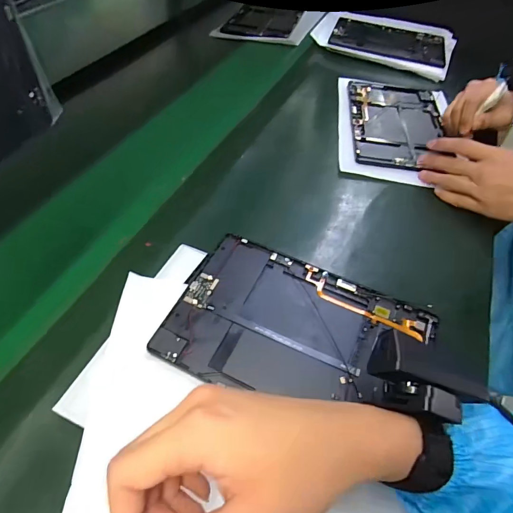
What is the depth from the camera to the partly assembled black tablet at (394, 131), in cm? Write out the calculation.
Opposite edges: (350, 126), (441, 126)
True span across the line of sight ≈ 15.0 cm
Apparent span = 441 - 350 = 91 px
Focal length ≈ 360 px
Depth = focal length × true span / apparent span = 360 × 15.0 / 91 = 59.3 cm
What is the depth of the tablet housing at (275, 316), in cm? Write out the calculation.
Opposite edges: (169, 312), (382, 397)
True span across the line of sight ≈ 21.5 cm
Apparent span = √((382 - 169)² + (397 - 312)²) = 229 px
Depth = focal length × true span / apparent span = 360 × 21.5 / 229 = 33.8 cm
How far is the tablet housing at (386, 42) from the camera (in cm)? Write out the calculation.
Opposite edges: (333, 30), (445, 53)
True span across the line of sight ≈ 24.6 cm
Apparent span = √((445 - 333)² + (53 - 30)²) = 114 px
Depth = focal length × true span / apparent span = 360 × 24.6 / 114 = 77.7 cm
